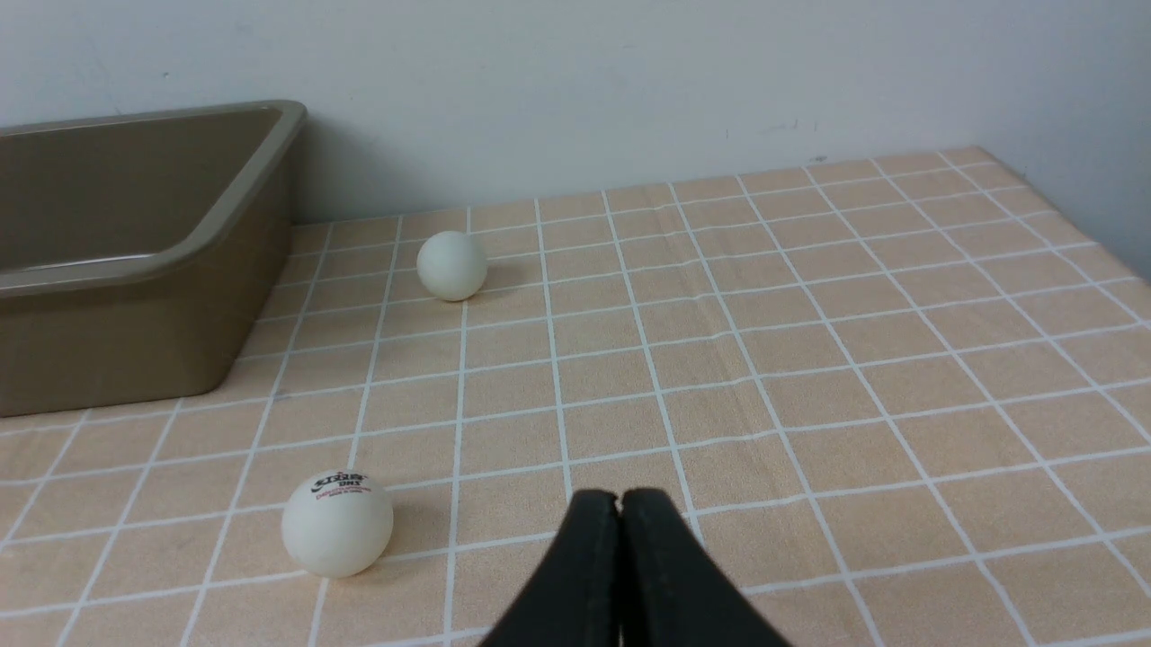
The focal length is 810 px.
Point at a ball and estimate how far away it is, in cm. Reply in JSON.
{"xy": [337, 510], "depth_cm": 29.2}
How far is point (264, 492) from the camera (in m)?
0.355
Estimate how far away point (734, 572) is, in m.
0.297
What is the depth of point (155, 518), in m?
0.348
